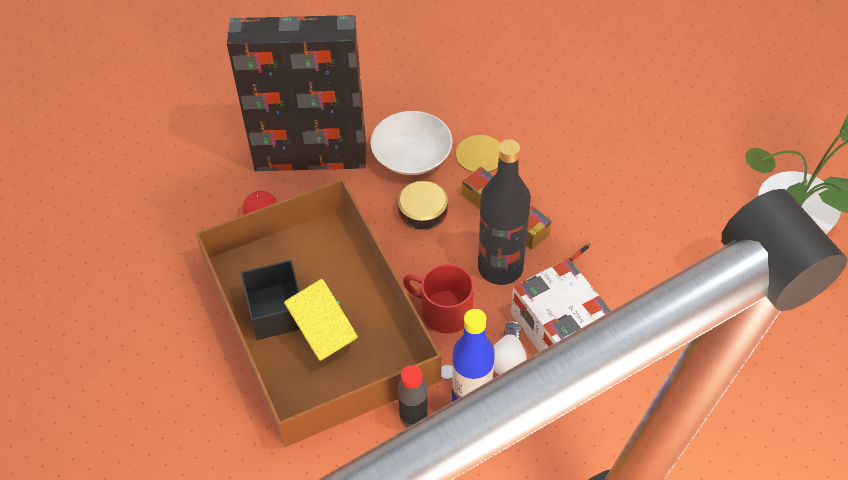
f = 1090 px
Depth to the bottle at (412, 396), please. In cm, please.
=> 156 cm
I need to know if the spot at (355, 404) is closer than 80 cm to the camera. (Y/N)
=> N
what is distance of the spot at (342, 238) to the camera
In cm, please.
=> 185 cm
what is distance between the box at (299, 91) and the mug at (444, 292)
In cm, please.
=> 40 cm
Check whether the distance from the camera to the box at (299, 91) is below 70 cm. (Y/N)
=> N
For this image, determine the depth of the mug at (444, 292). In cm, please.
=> 178 cm
